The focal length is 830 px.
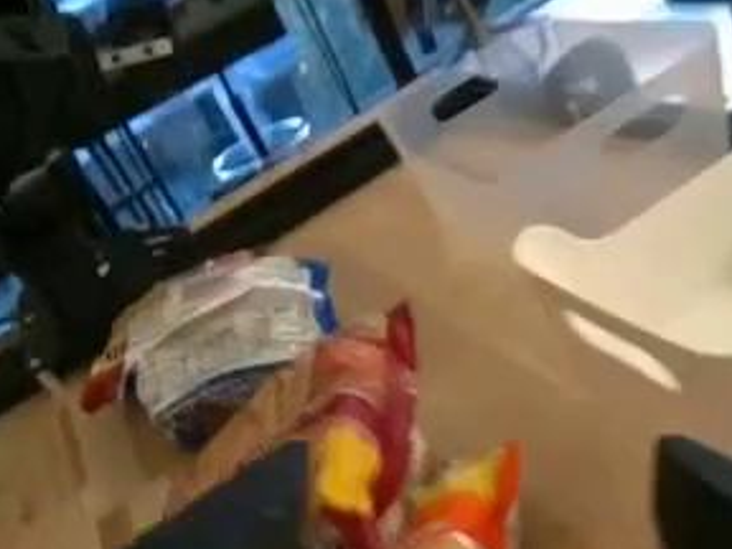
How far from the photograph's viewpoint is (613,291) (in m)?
0.35

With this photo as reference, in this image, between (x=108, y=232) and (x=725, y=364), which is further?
(x=108, y=232)

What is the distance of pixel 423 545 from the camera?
0.859 ft

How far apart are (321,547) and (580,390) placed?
0.525 ft

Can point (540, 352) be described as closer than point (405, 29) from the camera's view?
Yes

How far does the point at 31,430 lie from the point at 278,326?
241 mm

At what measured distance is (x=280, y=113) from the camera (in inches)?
148.66

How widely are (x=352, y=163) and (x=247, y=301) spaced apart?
279 millimetres

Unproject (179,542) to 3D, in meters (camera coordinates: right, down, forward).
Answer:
(-0.017, 0.024, 0.073)

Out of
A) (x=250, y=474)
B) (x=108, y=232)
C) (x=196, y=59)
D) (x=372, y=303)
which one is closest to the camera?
(x=250, y=474)

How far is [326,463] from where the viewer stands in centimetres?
25.0

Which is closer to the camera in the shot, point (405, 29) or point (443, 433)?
point (443, 433)

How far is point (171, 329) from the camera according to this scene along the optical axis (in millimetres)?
475

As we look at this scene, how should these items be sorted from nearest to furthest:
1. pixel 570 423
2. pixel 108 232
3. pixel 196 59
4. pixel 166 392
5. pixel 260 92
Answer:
pixel 570 423 → pixel 166 392 → pixel 108 232 → pixel 196 59 → pixel 260 92

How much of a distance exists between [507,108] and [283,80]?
3.24 metres

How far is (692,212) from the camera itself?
0.36 metres

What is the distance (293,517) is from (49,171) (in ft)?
1.85

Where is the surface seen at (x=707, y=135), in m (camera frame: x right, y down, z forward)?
(0.181, -0.073, 0.431)

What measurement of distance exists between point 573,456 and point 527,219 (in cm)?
15.3

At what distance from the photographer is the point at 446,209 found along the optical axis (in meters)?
0.54

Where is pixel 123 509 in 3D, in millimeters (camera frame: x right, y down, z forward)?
(-131, 128, 446)

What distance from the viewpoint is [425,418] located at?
0.40m

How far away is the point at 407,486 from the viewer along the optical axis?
0.28 metres
